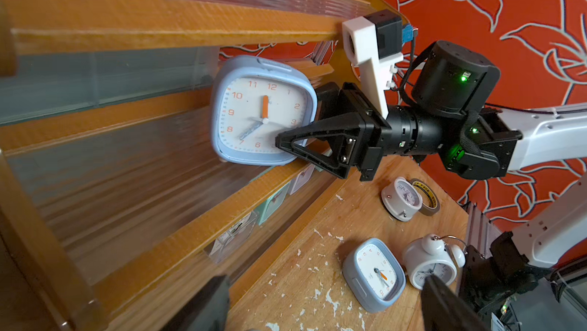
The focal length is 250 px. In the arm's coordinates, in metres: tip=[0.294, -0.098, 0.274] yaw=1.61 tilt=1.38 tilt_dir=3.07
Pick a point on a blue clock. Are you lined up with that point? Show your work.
Blue clock: at (373, 274)
Spot straight below the gripper: below the picture
Error right in the picture ≈ 0.220 m
Error up in the picture ≈ 0.148 m
Picture right, in the arm's axes = (cos(yaw), sin(yaw)) = (cos(1.61), sin(1.61)) = (-0.039, 0.999)
Picture up, in the arm's axes = (-sin(yaw), cos(yaw)) = (-0.999, -0.039)
Move = error right × picture right + error up × picture up = 0.220 × (-0.039, 0.999) + 0.148 × (-0.999, -0.039) = (-0.156, 0.214) m
New position = tip + move = (0.294, -0.098) + (-0.156, 0.214) = (0.138, 0.116) m
Length of the move = √((-0.156)² + 0.214²) = 0.265 m
Lined up (within 0.02 m)? 0.265 ≥ 0.02, so no
